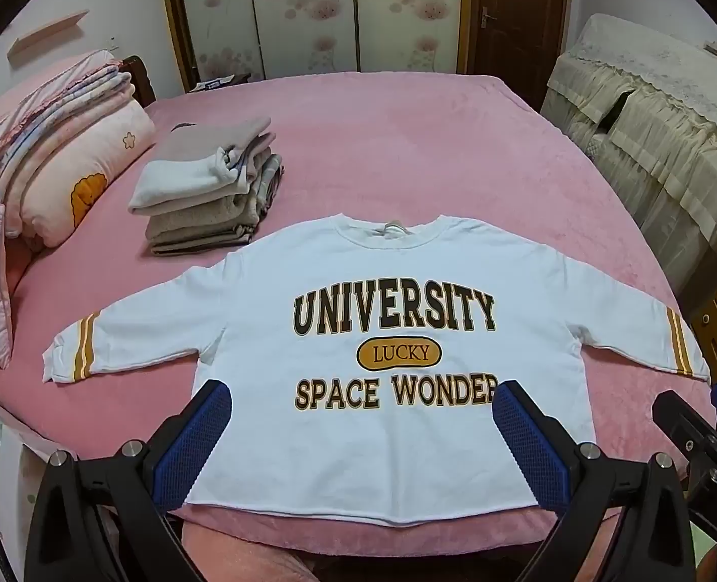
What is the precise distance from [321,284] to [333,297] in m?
0.028

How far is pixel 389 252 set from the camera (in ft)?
1.514

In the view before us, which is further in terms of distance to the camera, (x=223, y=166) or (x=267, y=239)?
(x=267, y=239)

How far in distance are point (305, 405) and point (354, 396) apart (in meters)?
0.056

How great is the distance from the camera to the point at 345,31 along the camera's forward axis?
1.581 m

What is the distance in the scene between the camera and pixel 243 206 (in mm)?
486

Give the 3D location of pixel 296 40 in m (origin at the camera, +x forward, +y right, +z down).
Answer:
(1.636, -0.438, -1.784)

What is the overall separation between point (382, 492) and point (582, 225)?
1.904 ft

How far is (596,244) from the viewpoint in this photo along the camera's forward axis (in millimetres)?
458

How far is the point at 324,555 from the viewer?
25.7cm

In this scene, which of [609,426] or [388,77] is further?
[388,77]

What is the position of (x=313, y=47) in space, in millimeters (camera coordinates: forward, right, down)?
(1685, -321, -1734)

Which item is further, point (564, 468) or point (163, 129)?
point (163, 129)

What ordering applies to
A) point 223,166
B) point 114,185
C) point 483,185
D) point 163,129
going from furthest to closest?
point 163,129 > point 114,185 > point 483,185 > point 223,166

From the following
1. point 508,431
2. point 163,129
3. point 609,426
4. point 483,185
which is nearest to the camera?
point 508,431

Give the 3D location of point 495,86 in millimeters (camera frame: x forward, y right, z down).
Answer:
(1105, 630, -946)

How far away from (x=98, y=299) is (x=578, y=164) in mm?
1165

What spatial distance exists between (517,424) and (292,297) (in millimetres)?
363

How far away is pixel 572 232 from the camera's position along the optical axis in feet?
1.568

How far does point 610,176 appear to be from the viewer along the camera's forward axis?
3.235 feet

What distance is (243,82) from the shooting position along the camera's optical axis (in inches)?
67.71

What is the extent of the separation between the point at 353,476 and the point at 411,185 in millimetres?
512

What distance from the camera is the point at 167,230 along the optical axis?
49.2 cm
